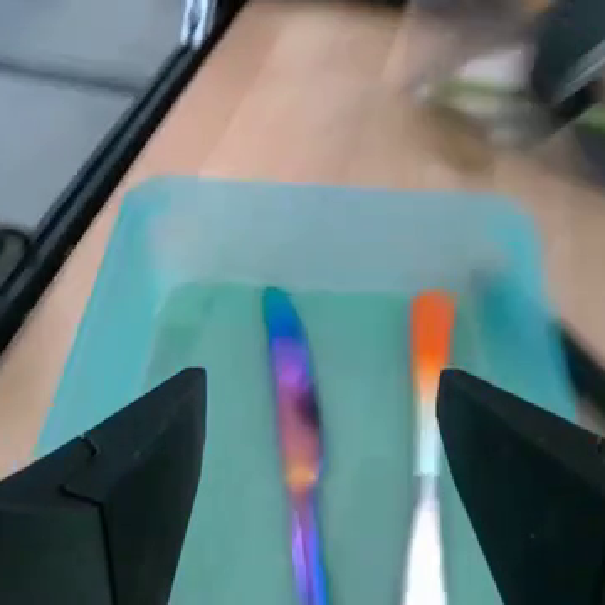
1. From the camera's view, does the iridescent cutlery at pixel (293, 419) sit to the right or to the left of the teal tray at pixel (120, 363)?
Right
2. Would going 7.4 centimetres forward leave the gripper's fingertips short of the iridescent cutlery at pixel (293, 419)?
Yes
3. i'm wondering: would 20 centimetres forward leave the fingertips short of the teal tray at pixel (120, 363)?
No
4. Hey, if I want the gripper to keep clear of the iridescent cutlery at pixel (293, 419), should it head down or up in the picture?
Up
